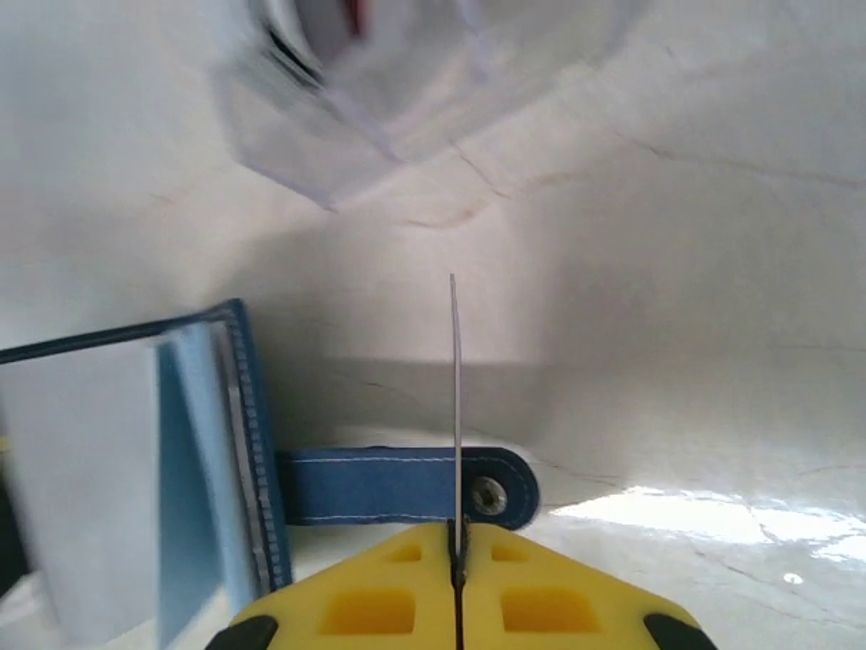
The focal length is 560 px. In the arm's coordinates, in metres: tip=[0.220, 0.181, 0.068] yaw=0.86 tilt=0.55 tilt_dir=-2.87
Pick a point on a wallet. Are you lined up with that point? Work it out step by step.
Wallet: pixel (173, 509)
Going straight down, the gripper lands at: (566, 440)
Error right in the image ≈ -0.089 m
Error up in the image ≈ -0.016 m
Image right, in the arm's axes = (cos(yaw), sin(yaw)) = (cos(0.86), sin(0.86)) = (0.652, 0.758)
Image up, in the arm's axes = (-sin(yaw), cos(yaw)) = (-0.758, 0.652)
Move = error right * image right + error up * image up = -0.089 * (0.652, 0.758) + (-0.016) * (-0.758, 0.652) = (-0.046, -0.078) m
New position = tip + move = (0.220, 0.181) + (-0.046, -0.078) = (0.174, 0.103) m
Length of the move = sqrt((-0.046)^2 + (-0.078)^2) = 0.091 m
Lined up (within 0.02 m)? 0.091 >= 0.02, so no
